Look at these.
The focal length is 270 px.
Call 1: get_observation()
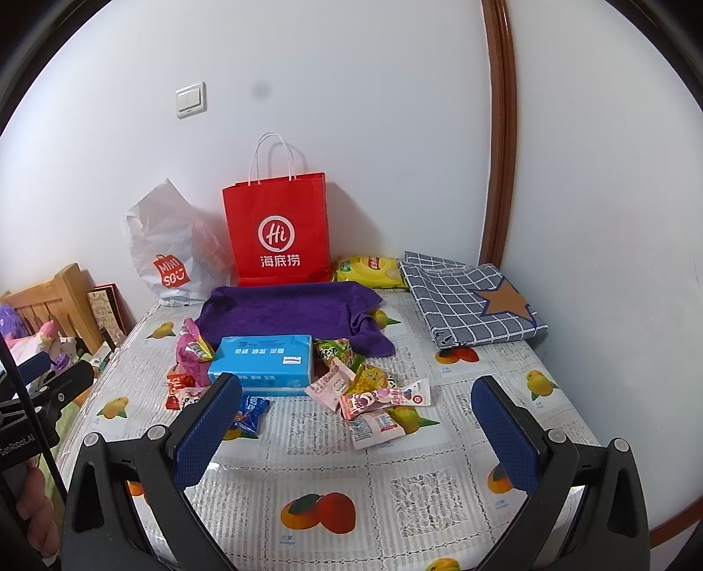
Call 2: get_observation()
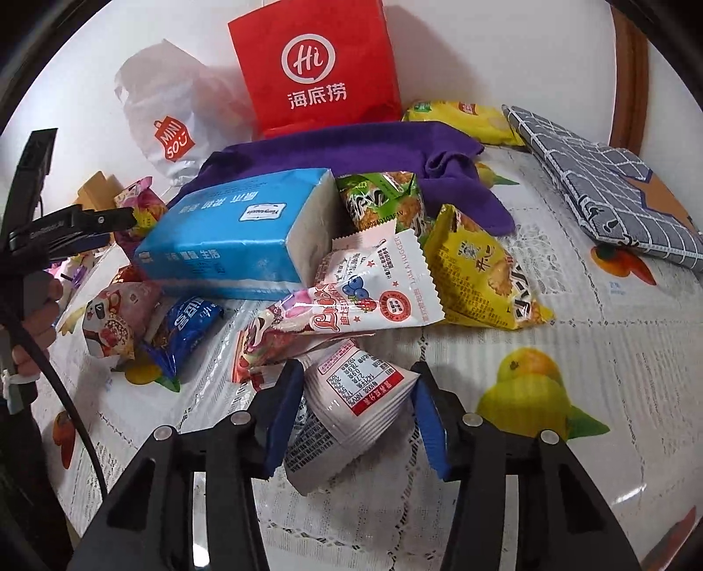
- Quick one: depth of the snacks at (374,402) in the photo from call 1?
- about 33.5 centimetres
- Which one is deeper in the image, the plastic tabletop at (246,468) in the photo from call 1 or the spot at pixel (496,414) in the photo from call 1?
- the plastic tabletop at (246,468) in the photo from call 1
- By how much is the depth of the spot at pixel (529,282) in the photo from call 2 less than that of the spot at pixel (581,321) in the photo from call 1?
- 24.1 centimetres
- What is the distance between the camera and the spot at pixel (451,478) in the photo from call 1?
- about 25.6 centimetres
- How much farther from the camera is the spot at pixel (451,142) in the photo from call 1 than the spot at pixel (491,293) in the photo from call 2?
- 46.5 centimetres
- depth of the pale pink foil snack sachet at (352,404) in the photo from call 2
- about 9.2 centimetres
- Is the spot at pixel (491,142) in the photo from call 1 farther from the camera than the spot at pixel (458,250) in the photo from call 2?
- yes
